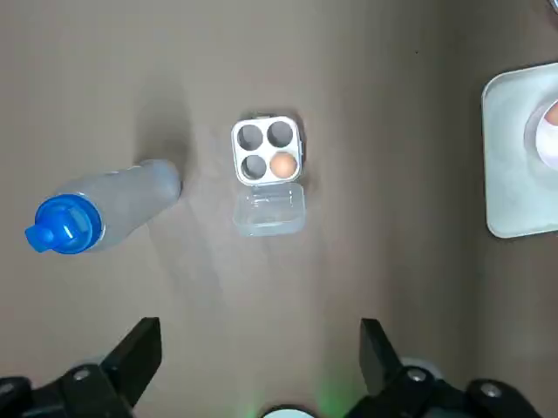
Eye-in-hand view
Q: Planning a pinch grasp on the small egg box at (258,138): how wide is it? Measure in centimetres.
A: 10.5 cm
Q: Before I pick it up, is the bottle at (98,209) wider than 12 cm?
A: No
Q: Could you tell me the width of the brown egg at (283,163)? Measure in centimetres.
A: 4.0 cm
